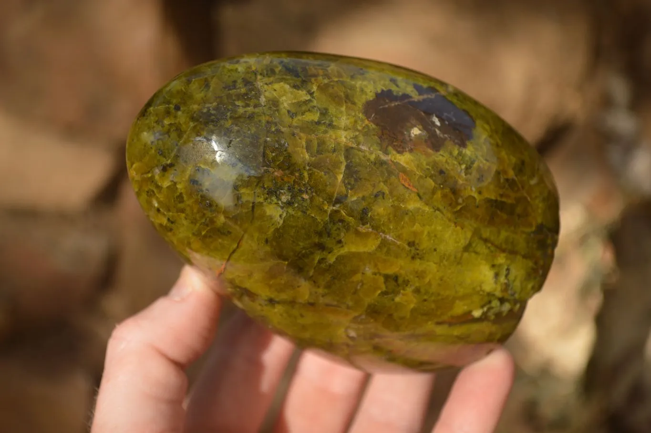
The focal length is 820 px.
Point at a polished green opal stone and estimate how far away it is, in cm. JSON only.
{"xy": [351, 206], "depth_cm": 21.1}
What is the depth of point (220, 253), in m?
0.216
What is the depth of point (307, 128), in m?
0.212
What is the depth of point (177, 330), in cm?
23.2
